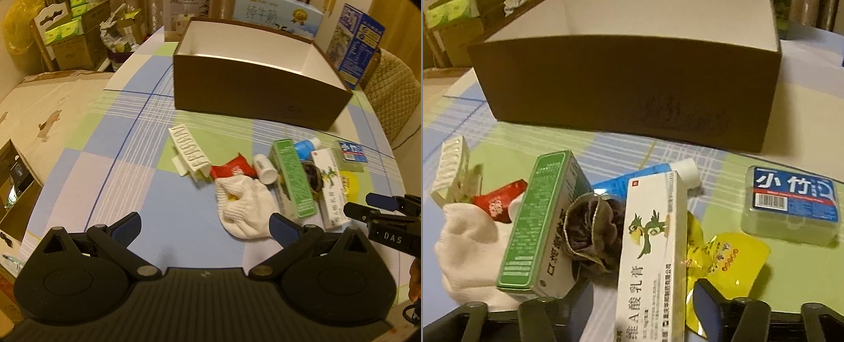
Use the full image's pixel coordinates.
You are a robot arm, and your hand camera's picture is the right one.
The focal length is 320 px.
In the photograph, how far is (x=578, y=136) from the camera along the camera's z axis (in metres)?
0.366

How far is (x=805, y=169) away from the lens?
11.68 inches

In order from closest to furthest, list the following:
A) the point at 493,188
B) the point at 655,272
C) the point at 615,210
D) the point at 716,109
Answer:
the point at 655,272 → the point at 615,210 → the point at 716,109 → the point at 493,188

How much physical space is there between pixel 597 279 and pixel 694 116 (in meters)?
0.179

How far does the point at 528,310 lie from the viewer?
8.4cm

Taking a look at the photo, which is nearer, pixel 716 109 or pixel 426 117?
pixel 716 109

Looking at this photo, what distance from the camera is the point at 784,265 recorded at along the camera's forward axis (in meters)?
0.228

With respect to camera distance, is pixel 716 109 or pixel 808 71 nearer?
pixel 716 109

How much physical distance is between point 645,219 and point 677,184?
36 millimetres

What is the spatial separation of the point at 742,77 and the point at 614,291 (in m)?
0.206

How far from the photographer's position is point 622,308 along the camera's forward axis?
189 millimetres

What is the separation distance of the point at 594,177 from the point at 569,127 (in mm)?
96

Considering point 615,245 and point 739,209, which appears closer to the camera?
point 615,245

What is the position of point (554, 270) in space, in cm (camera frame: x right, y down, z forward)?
(-5.2, 6.4, 19.9)

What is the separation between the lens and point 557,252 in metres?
0.207

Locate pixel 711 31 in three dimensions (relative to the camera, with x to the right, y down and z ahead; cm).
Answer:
(11.9, -22.2, 46.7)

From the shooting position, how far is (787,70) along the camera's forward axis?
433 millimetres

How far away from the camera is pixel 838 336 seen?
0.065 m

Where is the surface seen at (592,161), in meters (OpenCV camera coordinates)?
(-0.043, -0.011, 0.335)

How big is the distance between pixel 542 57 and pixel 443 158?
0.149 metres

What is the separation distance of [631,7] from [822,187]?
1.316 feet

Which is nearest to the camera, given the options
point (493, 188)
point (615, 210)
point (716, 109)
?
point (615, 210)

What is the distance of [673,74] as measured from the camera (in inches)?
11.13
